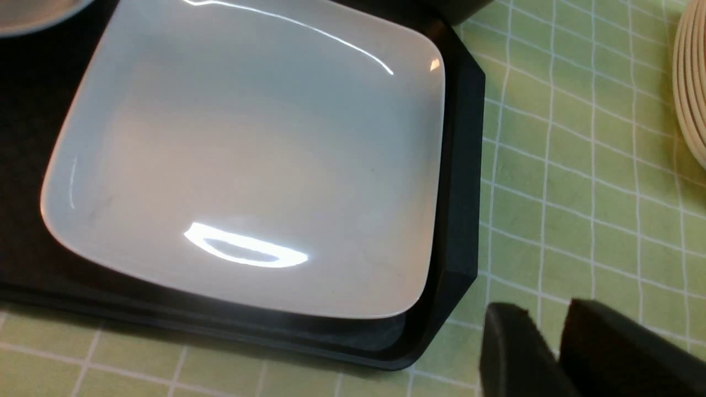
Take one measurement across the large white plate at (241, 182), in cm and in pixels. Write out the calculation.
Physical size ≈ 24.9 cm
Edges: (64, 125), (438, 172)
Size in pixels = √((438 - 64)² + (172 - 125)²) = 377 px
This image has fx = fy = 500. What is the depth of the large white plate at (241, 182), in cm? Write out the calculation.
Distance from the camera = focal length · physical size / size in pixels = 500 · 24.9 / 377 = 33.0 cm
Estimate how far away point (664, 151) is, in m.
0.486
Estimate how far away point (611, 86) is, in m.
0.496
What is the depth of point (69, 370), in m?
0.276
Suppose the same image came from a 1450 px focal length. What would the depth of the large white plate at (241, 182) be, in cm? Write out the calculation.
Distance from the camera = focal length · physical size / size in pixels = 1450 · 24.9 / 377 = 95.8 cm
